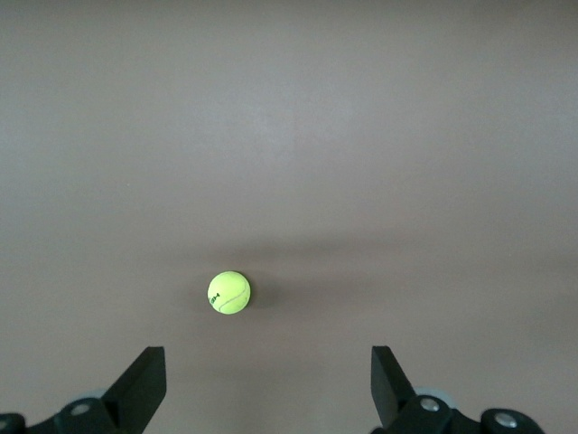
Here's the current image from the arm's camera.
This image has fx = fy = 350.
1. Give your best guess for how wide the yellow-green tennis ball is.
2.5 in
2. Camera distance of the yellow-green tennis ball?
21.1 in
